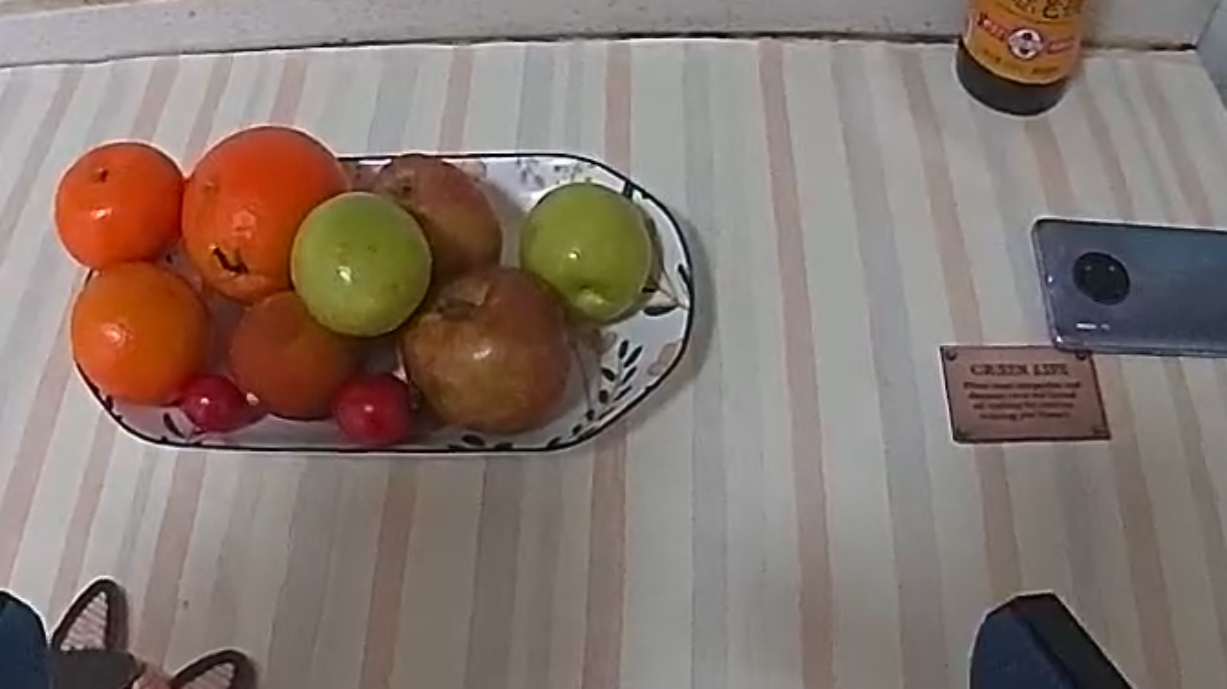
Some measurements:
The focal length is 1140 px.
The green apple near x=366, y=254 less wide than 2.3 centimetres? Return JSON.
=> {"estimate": false}
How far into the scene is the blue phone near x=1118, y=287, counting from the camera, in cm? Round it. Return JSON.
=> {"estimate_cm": 47}
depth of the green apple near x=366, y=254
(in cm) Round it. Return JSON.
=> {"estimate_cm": 42}
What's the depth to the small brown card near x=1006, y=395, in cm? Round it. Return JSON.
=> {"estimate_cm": 46}
